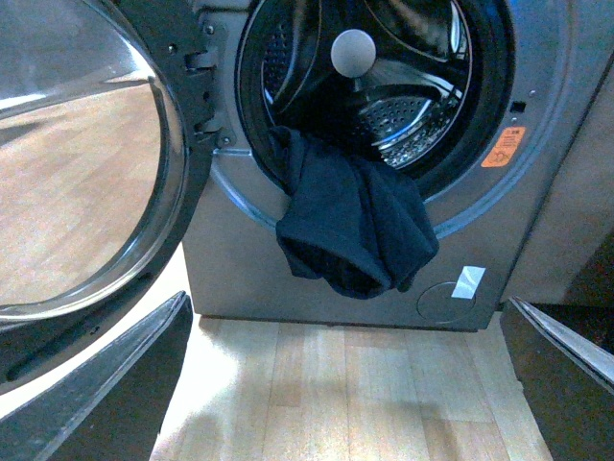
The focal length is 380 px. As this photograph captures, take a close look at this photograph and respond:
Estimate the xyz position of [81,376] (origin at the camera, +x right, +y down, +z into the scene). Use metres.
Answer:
(-0.041, 0.025, 0.069)

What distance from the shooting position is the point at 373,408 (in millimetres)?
669

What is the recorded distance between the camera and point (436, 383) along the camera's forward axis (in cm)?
71.1

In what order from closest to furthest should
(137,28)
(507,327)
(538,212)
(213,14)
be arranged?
1. (507,327)
2. (137,28)
3. (213,14)
4. (538,212)

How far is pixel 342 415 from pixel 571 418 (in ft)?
2.09

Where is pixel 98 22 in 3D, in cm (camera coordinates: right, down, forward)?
(-17.3, -17.8, 31.6)

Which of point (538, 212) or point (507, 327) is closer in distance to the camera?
point (507, 327)

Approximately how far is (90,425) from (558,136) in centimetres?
65.8

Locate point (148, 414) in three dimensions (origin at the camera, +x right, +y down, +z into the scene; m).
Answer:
(-0.033, 0.038, 0.080)

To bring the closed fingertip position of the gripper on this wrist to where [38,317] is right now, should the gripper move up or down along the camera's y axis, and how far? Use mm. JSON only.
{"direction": "down", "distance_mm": 63}

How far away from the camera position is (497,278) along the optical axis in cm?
70.7

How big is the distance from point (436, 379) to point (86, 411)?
751 mm

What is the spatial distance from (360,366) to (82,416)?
72.1cm

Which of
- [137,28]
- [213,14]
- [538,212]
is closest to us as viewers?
[137,28]

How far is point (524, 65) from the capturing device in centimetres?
49.7

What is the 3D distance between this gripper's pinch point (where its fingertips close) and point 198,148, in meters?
0.45

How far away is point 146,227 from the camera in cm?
50.4

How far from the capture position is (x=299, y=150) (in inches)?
24.27

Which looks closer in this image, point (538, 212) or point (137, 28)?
point (137, 28)

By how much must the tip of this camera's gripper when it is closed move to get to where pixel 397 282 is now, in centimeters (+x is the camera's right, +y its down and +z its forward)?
(14.2, 5.9, 53.8)

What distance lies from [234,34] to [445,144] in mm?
371

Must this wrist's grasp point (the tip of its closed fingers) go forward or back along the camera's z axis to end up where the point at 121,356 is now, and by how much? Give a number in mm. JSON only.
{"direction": "back", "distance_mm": 29}

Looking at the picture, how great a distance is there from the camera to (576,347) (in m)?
0.08

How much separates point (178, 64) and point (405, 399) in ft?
2.09

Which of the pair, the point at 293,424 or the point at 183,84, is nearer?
the point at 183,84

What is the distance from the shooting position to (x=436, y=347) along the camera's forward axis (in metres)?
0.75

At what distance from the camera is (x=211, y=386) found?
68.6cm
